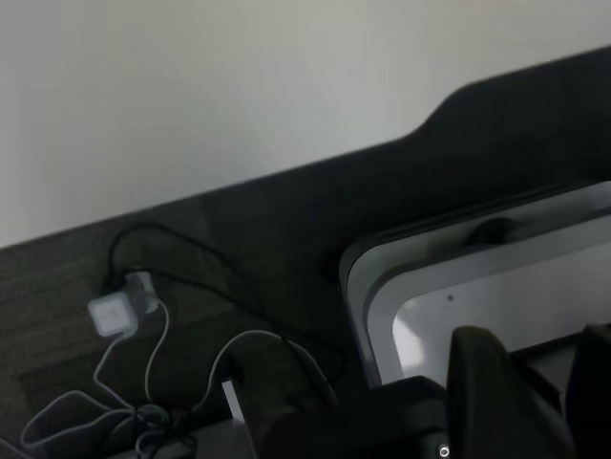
The distance from the camera to point 10,138 is 41.5 centimeters.
From the viewpoint of this photo, point 355,366 is 146.4 centimeters away.
Comparing how far point 101,138 and point 81,345 are from the camera, the nearer is point 101,138.
Seen from the camera, point 160,68 lies at a depth of 41.5 centimeters.
Looking through the camera, point 326,115 is about 42.9 centimeters away.
The distance between the lens and point 138,83 is 41.6 centimeters.
